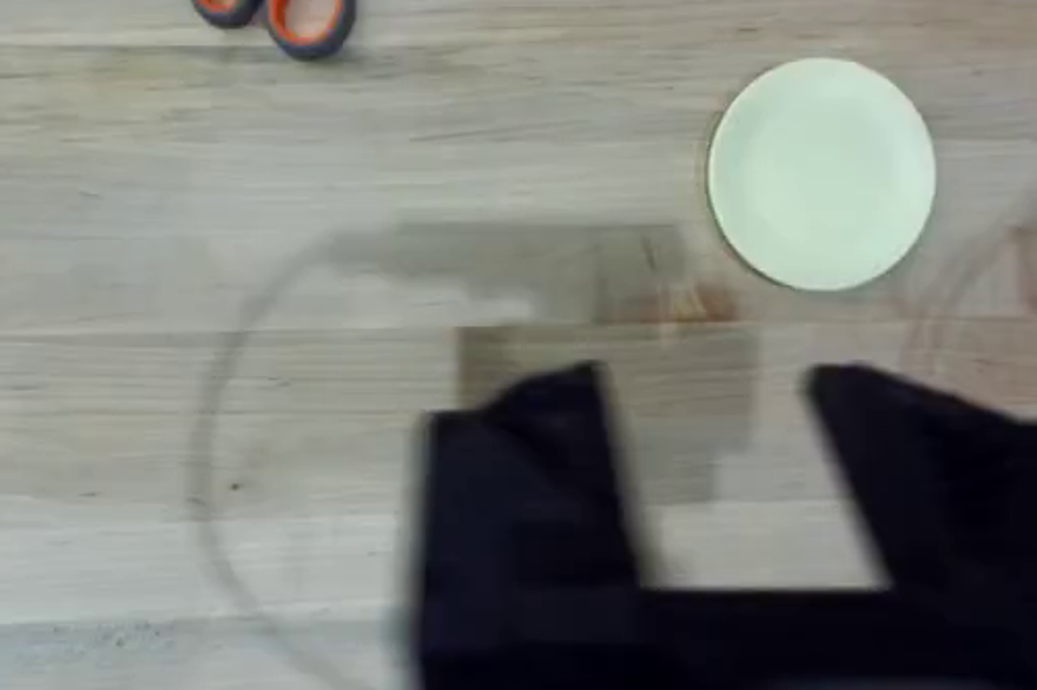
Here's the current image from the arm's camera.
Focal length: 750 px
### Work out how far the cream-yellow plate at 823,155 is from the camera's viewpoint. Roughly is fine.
38 centimeters

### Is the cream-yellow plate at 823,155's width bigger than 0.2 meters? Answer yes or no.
no

